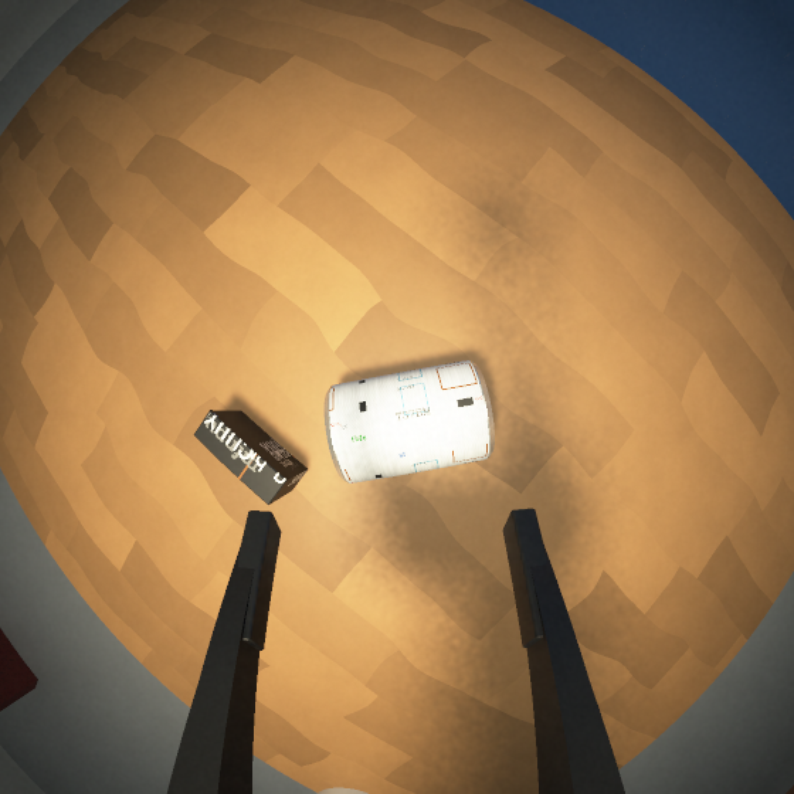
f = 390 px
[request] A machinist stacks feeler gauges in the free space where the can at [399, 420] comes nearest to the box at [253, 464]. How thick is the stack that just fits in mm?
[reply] roughly 38 millimeters
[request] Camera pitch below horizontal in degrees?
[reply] roughly 86°
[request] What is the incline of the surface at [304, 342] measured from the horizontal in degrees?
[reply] roughly 0°
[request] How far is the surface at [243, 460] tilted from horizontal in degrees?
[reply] roughly 0°
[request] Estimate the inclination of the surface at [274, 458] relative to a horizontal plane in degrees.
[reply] roughly 89°
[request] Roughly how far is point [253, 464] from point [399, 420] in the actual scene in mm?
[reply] roughly 113 millimeters
